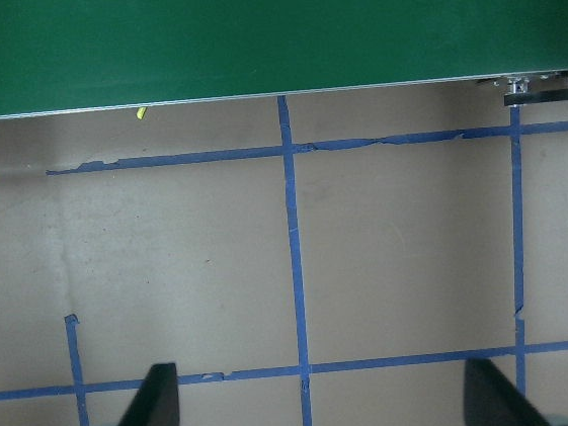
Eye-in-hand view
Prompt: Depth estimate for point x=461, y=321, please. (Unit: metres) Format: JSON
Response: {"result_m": 0.518}

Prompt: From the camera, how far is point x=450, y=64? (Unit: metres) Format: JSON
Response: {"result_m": 0.404}

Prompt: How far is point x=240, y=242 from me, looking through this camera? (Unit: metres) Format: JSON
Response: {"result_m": 0.501}

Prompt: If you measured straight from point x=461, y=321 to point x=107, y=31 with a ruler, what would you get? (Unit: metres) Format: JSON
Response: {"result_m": 0.457}

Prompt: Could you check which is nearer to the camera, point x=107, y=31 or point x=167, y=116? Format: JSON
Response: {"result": "point x=107, y=31"}

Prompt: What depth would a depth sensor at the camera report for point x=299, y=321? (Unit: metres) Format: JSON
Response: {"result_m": 0.514}

